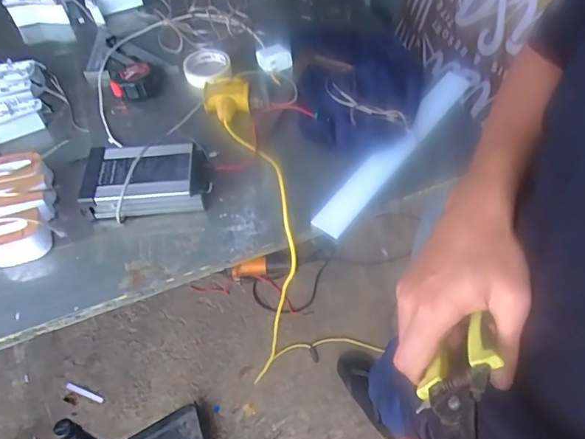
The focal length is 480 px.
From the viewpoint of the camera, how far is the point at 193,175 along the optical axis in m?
0.762

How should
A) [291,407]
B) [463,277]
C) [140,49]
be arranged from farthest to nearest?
[291,407]
[140,49]
[463,277]

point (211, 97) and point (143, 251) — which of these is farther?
point (211, 97)

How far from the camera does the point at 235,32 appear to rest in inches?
41.51

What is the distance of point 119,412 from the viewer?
1.350 metres

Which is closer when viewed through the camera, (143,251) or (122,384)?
(143,251)

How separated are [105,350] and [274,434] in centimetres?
57.2

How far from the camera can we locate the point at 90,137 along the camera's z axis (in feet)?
3.022

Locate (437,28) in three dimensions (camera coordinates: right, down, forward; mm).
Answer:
(536, -706, 1775)

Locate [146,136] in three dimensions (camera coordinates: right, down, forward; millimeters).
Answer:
(-278, -158, 946)

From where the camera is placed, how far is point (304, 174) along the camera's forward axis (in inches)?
31.65

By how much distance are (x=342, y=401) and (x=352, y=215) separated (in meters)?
0.764

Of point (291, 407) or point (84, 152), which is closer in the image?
point (84, 152)

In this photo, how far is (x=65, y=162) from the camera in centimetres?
83.8

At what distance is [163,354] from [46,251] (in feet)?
2.562

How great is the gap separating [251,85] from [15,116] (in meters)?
0.423

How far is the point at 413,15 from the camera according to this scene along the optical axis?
5.614 feet

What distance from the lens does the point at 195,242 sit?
719 millimetres

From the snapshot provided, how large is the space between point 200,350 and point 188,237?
82.7cm

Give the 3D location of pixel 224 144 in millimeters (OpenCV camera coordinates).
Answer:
(-115, -127, 838)

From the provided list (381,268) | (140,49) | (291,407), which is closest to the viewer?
(140,49)

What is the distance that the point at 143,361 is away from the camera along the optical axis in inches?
55.96

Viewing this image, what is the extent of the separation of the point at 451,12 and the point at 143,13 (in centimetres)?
113.2
